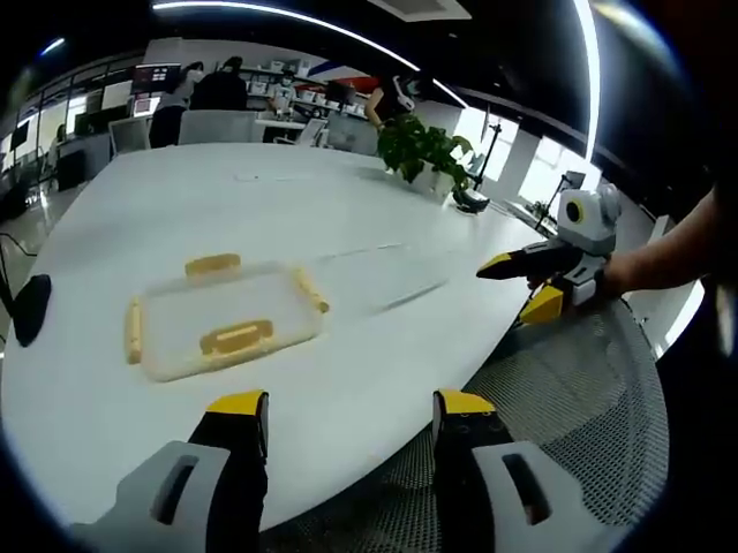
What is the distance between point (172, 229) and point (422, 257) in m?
0.411

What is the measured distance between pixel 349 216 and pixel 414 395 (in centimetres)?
36.6

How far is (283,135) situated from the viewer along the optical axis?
2.874m

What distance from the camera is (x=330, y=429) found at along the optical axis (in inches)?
5.97

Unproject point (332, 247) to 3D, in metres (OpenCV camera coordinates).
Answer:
(-0.044, -0.047, 0.355)

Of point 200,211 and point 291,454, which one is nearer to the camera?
point 291,454

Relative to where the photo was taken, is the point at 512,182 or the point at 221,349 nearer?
the point at 221,349

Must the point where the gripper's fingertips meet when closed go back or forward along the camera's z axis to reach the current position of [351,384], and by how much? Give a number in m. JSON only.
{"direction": "forward", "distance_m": 0.065}

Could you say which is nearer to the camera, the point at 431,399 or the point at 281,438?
the point at 281,438

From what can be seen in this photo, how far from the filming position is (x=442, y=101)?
5.084 meters

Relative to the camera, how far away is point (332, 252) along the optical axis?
342mm

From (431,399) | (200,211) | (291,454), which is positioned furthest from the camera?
(200,211)

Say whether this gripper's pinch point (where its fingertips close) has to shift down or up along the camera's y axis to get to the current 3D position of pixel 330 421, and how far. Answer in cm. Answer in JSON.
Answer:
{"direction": "down", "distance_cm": 5.4}

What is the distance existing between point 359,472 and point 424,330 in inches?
6.94

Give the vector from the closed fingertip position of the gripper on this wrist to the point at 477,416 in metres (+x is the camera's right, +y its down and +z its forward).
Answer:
(0.047, 0.002, -0.049)

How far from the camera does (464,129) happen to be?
4911mm

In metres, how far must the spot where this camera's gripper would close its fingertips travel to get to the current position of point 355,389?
0.073

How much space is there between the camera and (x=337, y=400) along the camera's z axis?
17.3 centimetres

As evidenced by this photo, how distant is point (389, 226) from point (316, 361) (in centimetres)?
35.1

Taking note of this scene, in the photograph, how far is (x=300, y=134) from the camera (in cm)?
278.5

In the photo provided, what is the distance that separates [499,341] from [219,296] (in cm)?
35.5

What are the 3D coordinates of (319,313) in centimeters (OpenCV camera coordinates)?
(-4.3, 3.5, 24.3)

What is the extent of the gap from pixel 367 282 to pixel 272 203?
256 millimetres

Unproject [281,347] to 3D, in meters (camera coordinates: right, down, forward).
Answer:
(-0.069, 0.059, 0.197)

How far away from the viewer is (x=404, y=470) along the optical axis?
13.7 centimetres

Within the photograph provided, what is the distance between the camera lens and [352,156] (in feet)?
3.907

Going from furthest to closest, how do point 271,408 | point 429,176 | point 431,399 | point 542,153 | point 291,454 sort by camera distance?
1. point 542,153
2. point 429,176
3. point 431,399
4. point 271,408
5. point 291,454
